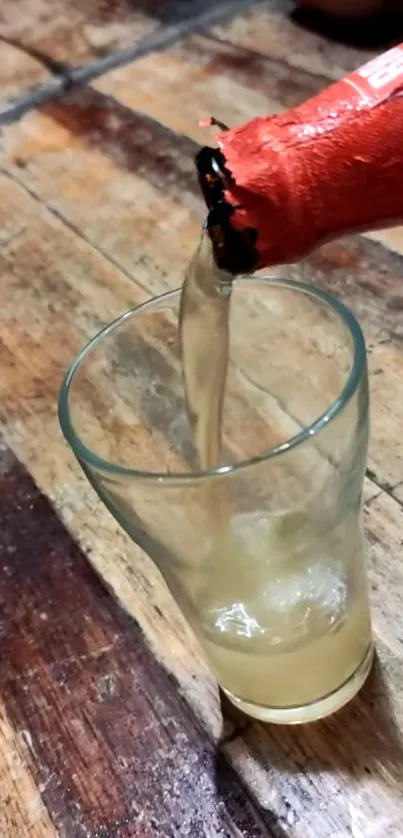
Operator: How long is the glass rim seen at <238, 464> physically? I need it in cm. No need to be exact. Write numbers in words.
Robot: Eight centimetres.
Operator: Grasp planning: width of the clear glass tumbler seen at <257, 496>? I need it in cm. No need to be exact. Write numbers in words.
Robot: Seven centimetres.
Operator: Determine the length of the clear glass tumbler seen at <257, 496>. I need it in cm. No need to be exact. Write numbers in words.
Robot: Twelve centimetres.
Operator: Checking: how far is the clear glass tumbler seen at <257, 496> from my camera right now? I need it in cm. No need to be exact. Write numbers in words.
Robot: Forty-two centimetres.
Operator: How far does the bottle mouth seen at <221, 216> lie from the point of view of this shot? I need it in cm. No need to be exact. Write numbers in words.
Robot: Thirty-seven centimetres.
